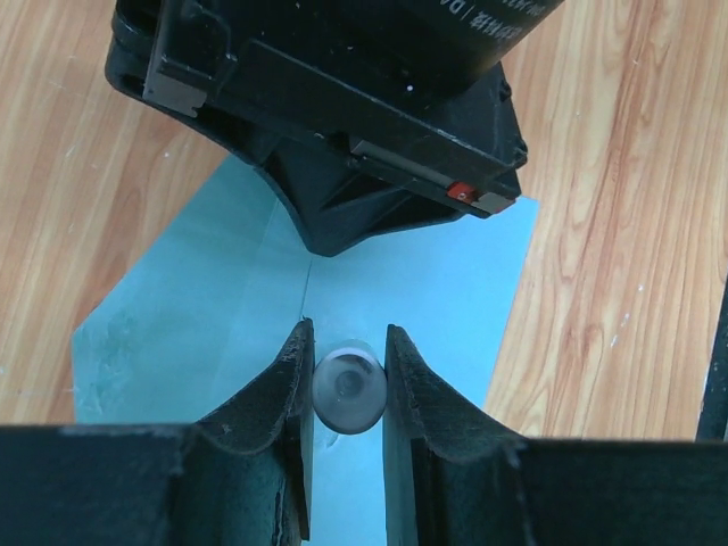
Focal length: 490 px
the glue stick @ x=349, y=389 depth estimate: 11.6 cm
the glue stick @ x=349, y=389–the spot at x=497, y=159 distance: 6.3 cm
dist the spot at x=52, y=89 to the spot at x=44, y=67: 1.0 cm
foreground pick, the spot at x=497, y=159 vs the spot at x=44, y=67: the spot at x=497, y=159
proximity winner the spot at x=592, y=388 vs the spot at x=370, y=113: the spot at x=370, y=113
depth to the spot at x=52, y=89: 20.9 cm
